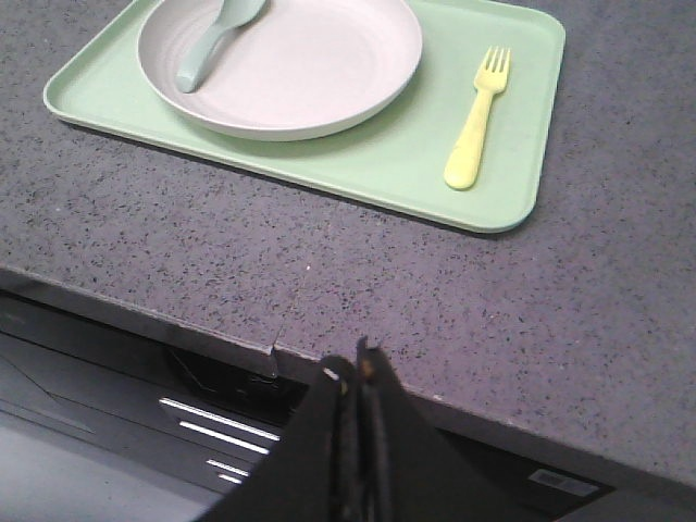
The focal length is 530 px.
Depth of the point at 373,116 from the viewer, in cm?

42.0 cm

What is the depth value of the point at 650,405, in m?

0.292 m

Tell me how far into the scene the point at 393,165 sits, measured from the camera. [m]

0.390 m

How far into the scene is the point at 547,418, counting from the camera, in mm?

287 mm

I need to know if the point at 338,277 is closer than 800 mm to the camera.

yes

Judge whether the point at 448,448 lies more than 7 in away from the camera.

no

